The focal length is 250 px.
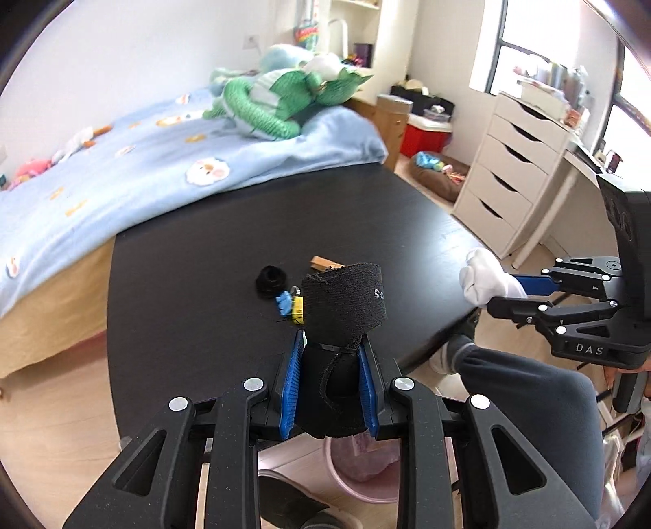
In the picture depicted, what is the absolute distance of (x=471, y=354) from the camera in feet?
1.55

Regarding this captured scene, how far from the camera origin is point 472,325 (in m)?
0.58

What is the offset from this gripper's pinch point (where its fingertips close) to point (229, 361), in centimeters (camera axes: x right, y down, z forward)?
(-10.0, 5.3, 9.8)

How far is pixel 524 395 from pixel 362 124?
62.6cm

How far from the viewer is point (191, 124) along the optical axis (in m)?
0.68

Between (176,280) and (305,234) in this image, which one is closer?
(176,280)

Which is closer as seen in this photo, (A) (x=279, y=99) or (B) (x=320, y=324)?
(B) (x=320, y=324)

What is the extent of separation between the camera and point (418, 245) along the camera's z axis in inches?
14.39

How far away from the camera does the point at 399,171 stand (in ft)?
4.48

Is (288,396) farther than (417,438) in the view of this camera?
Yes

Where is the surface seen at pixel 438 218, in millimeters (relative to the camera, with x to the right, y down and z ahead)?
(202, -104, 421)

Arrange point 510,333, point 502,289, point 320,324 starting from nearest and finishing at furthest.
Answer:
point 320,324, point 502,289, point 510,333

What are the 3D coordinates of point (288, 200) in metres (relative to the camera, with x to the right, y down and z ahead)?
(-0.068, -0.129, 0.413)

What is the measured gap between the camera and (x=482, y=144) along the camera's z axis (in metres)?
0.81

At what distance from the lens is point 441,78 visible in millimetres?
1217

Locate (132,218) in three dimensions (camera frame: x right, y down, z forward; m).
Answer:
(-0.349, -0.101, 0.336)

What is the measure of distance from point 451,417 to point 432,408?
1.0cm

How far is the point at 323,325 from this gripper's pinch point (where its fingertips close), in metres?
0.03

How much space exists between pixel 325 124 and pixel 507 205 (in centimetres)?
83.5

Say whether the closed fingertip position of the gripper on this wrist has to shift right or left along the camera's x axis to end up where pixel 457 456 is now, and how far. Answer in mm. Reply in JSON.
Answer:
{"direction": "right", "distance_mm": 42}

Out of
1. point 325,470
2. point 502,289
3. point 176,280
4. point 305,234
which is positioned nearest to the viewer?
point 502,289

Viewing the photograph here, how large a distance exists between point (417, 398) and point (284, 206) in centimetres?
37.9

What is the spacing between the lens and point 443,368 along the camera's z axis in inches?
22.99

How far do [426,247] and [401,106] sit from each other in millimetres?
353

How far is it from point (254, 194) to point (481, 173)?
984 mm

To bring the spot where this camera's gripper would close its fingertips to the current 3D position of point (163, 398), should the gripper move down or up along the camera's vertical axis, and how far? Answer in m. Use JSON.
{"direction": "down", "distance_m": 0.090}

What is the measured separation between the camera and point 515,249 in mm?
969
